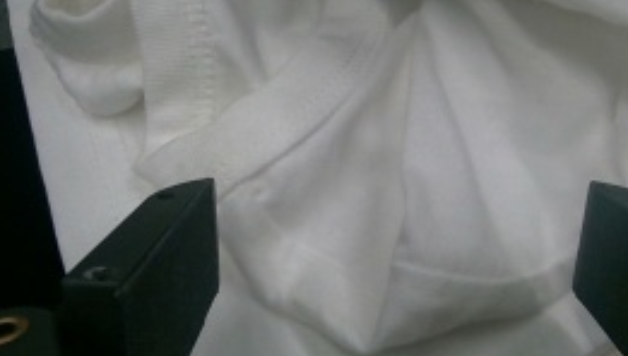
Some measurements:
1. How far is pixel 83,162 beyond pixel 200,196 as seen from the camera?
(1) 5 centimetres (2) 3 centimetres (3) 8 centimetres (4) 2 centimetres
(1) 5 centimetres
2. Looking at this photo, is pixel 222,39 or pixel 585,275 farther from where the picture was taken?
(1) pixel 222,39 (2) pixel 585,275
(1) pixel 222,39
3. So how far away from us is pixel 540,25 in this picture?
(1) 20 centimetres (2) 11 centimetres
(2) 11 centimetres
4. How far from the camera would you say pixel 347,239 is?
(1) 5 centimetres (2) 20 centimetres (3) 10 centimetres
(3) 10 centimetres
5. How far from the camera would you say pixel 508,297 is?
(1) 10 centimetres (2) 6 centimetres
(1) 10 centimetres
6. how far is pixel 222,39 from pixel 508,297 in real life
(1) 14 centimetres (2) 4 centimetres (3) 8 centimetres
(3) 8 centimetres
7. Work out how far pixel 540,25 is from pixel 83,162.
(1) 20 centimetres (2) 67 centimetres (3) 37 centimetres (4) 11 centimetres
(4) 11 centimetres
